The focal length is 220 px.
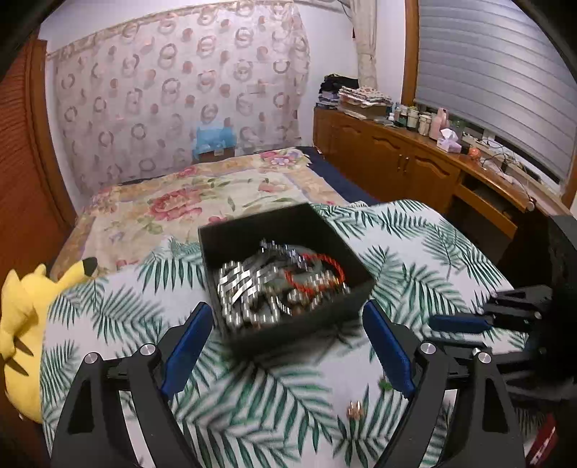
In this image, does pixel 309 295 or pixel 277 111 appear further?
pixel 277 111

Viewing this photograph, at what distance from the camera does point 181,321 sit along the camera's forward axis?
0.198 metres

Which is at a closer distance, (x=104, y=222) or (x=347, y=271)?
(x=347, y=271)

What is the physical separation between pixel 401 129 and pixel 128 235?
172.7 cm

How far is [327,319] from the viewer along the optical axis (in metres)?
0.179

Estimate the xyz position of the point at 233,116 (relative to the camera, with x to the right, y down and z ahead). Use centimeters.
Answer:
(-47.9, -111.7, 165.6)

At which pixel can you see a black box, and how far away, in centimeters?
(285, 266), 22.3 centimeters

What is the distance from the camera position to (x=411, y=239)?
0.982ft

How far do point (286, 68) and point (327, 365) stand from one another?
2.120 metres

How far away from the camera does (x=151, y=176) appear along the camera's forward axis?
1.639m

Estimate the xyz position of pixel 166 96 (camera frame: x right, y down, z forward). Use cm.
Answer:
(-98.1, -120.1, 128.6)

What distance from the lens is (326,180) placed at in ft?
3.535

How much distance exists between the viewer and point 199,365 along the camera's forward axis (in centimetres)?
16.6

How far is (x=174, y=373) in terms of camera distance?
0.065 metres

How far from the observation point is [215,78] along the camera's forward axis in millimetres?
1377

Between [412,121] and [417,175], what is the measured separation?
560 millimetres

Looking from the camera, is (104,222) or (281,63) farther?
(281,63)

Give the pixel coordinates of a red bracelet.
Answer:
(317, 274)

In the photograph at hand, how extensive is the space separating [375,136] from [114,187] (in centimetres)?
173.8
